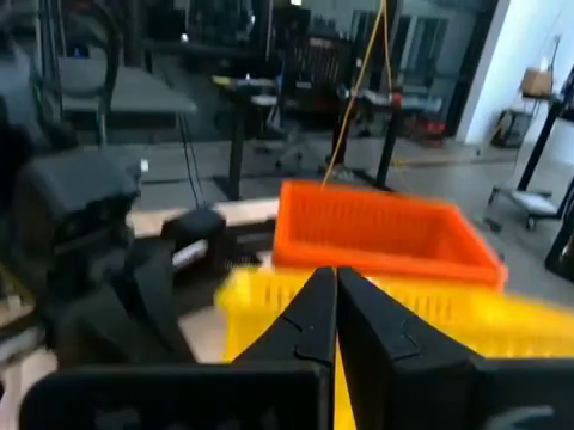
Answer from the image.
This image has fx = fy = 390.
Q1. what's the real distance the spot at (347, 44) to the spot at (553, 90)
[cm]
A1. It's about 204.6 centimetres.

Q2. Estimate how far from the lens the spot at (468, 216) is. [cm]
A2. Roughly 295.8 centimetres from the viewpoint.

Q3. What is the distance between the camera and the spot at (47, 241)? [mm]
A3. 198 millimetres or so.

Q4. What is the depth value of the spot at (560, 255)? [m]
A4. It's about 2.431 metres away.

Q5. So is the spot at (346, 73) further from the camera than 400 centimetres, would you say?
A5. no

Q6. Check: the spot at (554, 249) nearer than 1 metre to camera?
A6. no

